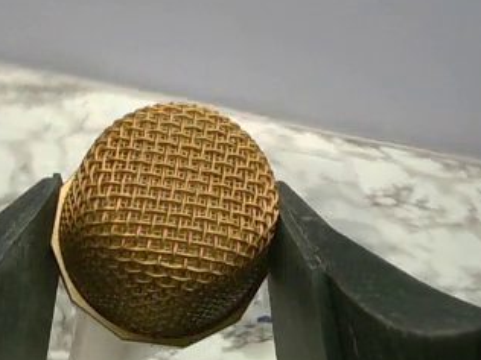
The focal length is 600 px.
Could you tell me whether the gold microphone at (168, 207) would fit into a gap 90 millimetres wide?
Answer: Yes.
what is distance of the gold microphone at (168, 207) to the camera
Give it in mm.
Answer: 119
